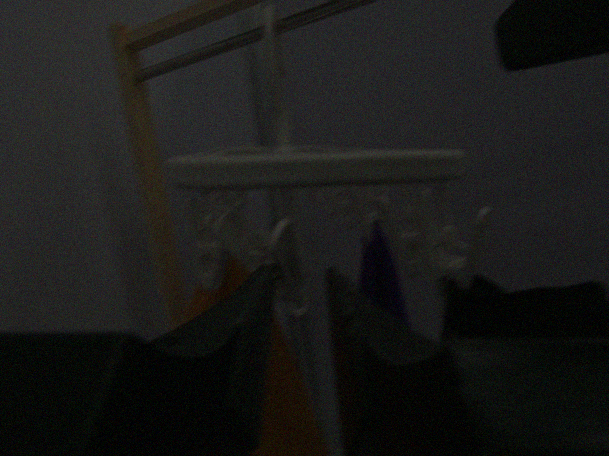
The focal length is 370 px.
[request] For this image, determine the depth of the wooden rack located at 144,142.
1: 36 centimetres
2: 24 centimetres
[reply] 1
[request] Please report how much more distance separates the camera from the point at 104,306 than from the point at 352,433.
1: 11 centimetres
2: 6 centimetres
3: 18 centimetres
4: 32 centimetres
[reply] 4
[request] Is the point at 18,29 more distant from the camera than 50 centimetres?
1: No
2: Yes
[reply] 1
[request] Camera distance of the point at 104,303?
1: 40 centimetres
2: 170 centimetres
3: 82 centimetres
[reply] 1
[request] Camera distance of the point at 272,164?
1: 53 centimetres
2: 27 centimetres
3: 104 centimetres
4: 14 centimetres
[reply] 4
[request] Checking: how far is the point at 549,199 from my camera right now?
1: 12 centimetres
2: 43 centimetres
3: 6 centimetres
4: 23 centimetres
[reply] 2
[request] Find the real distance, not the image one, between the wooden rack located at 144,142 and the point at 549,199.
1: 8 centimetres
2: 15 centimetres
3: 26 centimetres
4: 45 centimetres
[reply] 4
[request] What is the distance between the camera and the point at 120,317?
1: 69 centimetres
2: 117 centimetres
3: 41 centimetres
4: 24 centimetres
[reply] 3
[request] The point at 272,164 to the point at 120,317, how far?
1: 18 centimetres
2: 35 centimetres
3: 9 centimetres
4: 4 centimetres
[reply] 2
